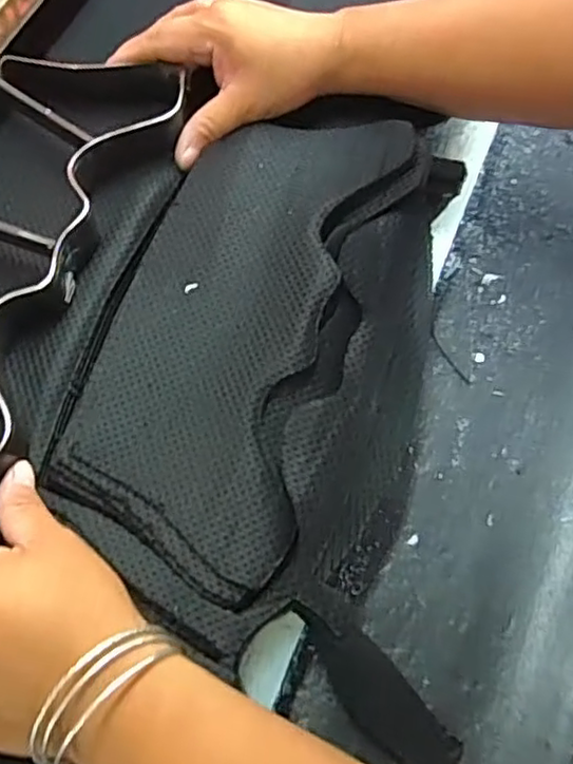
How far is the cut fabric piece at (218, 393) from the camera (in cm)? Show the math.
Opposite edges: (400, 119), (181, 585)
True span ≈ 28.3 cm
Span in pixels = √((400 − 181)² + (585 − 119)²) = 515 px
Focal length ≈ 680 px
Distance = focal length × true span / span in pixels = 680 × 28.3 / 515 = 37.4 cm
